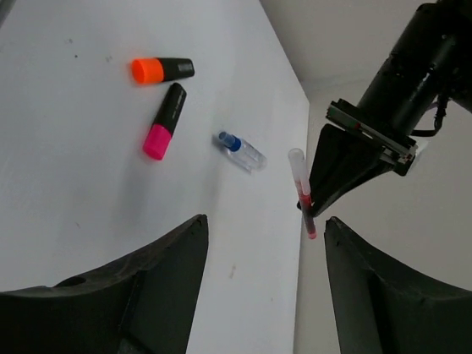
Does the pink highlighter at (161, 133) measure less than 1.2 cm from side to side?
No.
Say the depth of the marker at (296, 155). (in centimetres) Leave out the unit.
24
